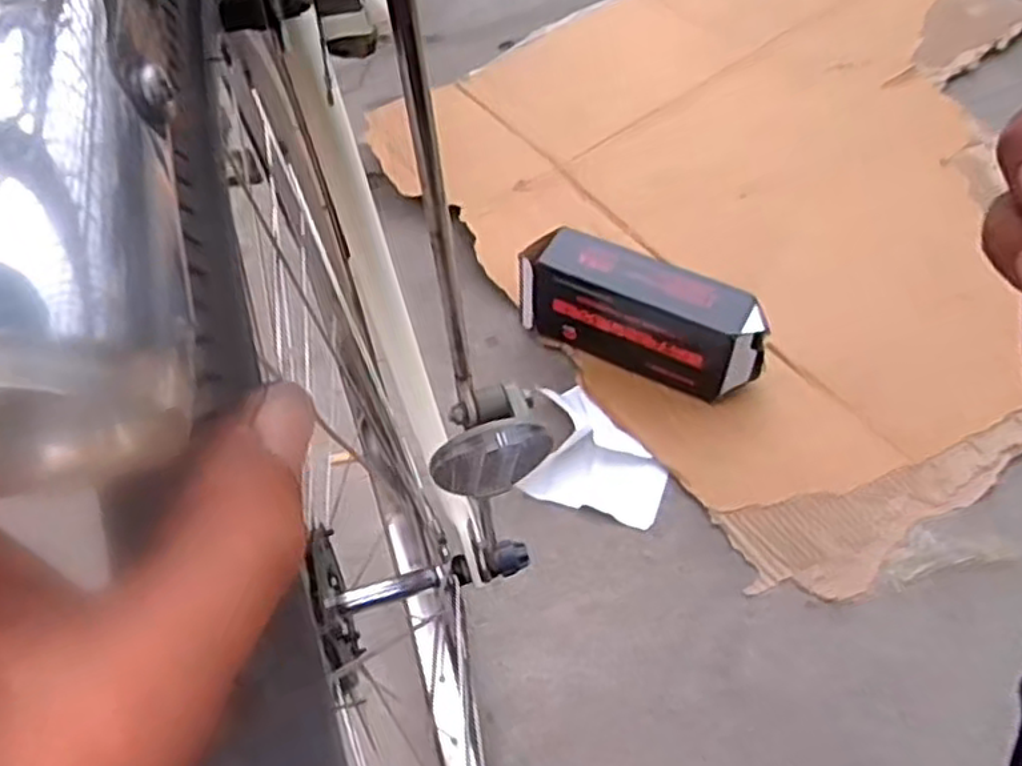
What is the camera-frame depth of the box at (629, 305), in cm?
87.9
